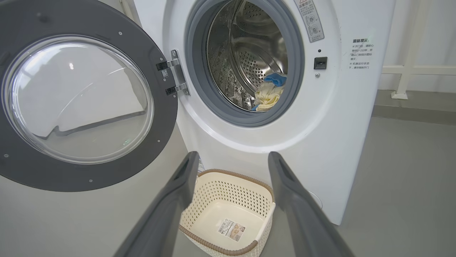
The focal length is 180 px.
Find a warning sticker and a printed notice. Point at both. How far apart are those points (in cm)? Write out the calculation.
Warning sticker: pixel (361, 53), depth ≈ 26.5 cm
Printed notice: pixel (232, 228), depth ≈ 54.0 cm
Offset across the image ≈ 47.2 cm
Depth offset = 54.0 − 26.5 = 27.5 cm
Total distance = √(offset across the image² + depth offset²) = √(47.2² + 27.5²) = 54.6 cm
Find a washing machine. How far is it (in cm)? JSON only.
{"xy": [107, 79], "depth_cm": 40.5}
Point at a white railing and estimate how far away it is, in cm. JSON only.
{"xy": [407, 70], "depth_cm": 82.6}
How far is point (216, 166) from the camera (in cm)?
66.7
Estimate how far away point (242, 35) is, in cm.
69.0
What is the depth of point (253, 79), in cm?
71.2
